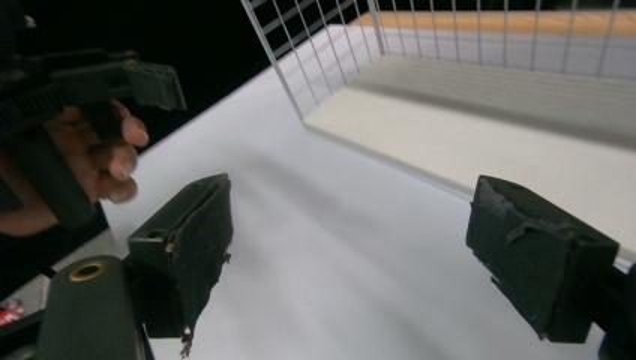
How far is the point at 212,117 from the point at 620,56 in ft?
1.640

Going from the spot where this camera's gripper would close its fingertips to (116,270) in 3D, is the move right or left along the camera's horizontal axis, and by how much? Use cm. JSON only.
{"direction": "left", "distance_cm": 4.7}

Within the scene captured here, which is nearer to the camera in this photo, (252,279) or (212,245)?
(212,245)

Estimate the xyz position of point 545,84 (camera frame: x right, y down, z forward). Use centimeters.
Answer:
(20.3, -8.5, 28.8)

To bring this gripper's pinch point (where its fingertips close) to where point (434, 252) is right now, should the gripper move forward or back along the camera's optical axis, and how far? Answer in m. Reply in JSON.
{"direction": "forward", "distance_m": 0.118}

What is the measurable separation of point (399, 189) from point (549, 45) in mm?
236

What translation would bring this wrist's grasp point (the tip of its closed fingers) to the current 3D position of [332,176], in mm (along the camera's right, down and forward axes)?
(6, -10, 213)

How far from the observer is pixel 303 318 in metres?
0.230

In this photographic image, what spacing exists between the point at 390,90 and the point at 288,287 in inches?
9.50

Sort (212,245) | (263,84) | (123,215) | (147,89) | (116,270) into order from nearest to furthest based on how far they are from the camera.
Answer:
1. (116,270)
2. (212,245)
3. (147,89)
4. (123,215)
5. (263,84)

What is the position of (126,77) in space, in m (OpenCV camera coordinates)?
(-0.117, -0.063, 0.199)

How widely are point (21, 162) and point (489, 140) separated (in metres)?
0.336

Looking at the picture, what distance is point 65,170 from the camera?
22.3 cm

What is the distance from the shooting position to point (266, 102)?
493mm

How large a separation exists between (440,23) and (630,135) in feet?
0.995

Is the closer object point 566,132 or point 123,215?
point 566,132

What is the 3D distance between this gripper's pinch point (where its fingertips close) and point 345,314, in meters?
0.140

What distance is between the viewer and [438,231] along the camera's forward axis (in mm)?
241

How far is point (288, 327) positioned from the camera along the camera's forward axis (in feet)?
0.754

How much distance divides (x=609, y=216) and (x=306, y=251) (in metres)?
0.202

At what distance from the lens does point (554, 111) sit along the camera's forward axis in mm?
262

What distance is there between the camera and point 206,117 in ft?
1.750

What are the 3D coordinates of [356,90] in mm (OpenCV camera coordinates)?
(47, -108, 395)

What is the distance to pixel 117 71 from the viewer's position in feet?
0.649

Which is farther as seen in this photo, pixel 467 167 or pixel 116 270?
pixel 467 167

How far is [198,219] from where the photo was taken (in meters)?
0.075

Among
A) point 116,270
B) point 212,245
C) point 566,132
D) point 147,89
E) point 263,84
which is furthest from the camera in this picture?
point 263,84
